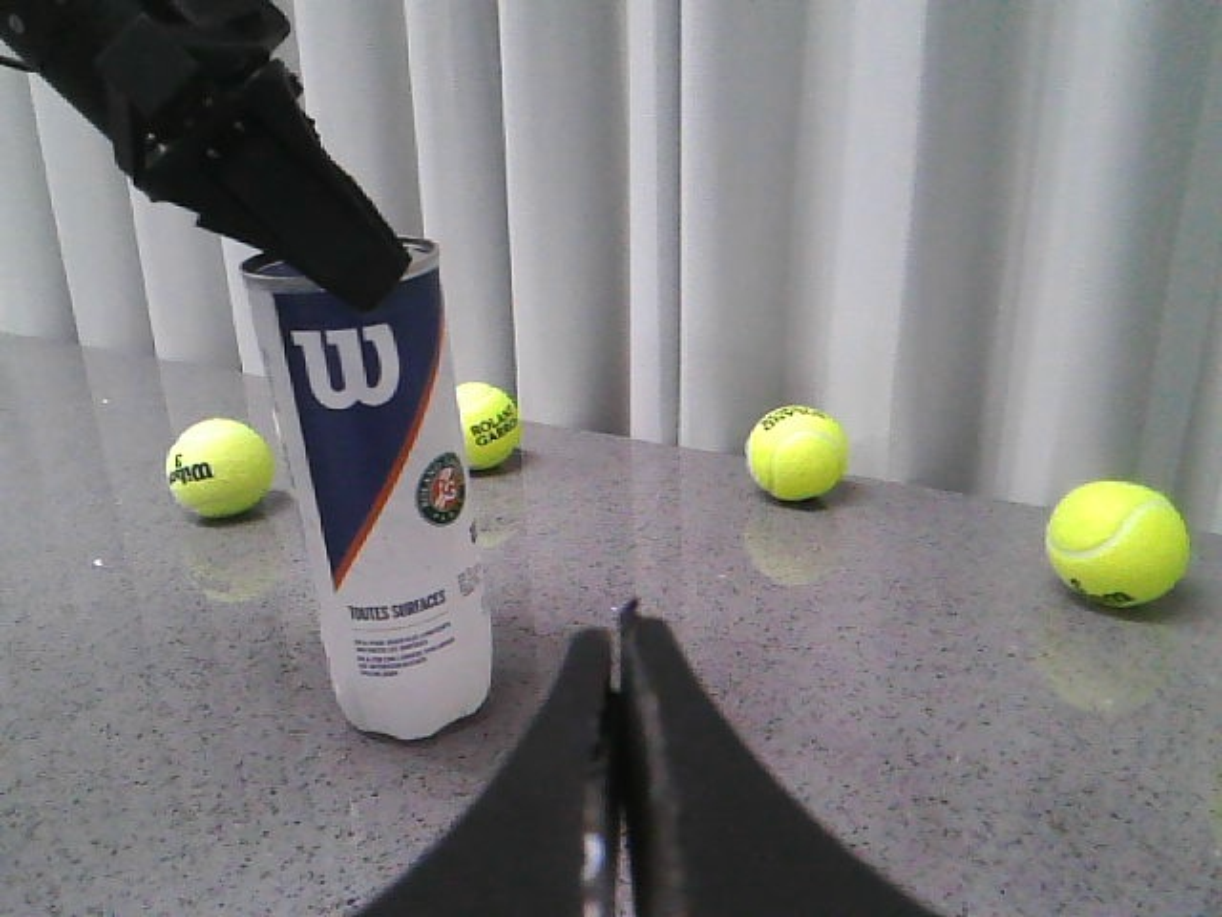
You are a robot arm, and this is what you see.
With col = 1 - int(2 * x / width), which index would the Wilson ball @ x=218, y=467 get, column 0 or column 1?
column 1

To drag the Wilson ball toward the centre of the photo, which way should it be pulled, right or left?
right

